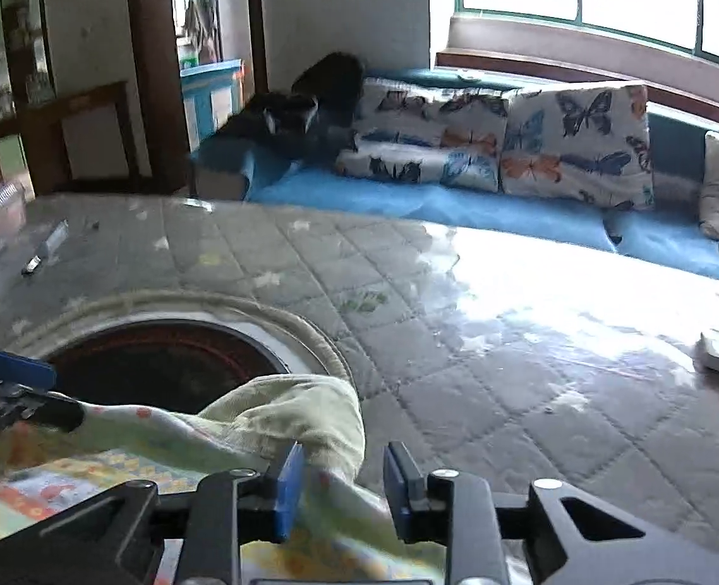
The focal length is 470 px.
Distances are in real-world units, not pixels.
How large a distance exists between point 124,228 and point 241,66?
348.2 cm

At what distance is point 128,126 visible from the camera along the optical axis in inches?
97.20

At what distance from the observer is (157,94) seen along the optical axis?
7.870 feet

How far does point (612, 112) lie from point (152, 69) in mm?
2342

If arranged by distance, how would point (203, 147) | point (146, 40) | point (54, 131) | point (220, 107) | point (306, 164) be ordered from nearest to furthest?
point (203, 147), point (306, 164), point (146, 40), point (54, 131), point (220, 107)

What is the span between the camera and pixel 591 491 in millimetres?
202

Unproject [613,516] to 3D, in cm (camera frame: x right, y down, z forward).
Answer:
(4.8, 4.0, 7.1)

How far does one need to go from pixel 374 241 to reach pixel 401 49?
1.725 metres

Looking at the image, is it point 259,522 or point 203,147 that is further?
point 203,147

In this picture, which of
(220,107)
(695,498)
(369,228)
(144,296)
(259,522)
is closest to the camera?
(259,522)

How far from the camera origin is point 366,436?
24.1cm

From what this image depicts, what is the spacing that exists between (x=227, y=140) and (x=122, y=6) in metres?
1.618

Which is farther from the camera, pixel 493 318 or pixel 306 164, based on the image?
pixel 306 164

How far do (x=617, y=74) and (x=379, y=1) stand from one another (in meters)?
1.246

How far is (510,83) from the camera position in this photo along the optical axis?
1683 mm

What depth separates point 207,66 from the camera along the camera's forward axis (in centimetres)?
314.4

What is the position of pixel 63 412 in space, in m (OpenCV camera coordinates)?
(-0.157, 0.060, 0.208)

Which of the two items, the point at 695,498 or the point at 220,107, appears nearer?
the point at 695,498

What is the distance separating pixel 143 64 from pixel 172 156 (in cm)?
61.7

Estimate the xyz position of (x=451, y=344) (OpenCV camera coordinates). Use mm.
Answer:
(61, 34, 308)

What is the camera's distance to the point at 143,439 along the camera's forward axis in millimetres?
211

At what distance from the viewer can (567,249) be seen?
437 millimetres

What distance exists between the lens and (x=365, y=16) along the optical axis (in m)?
1.803
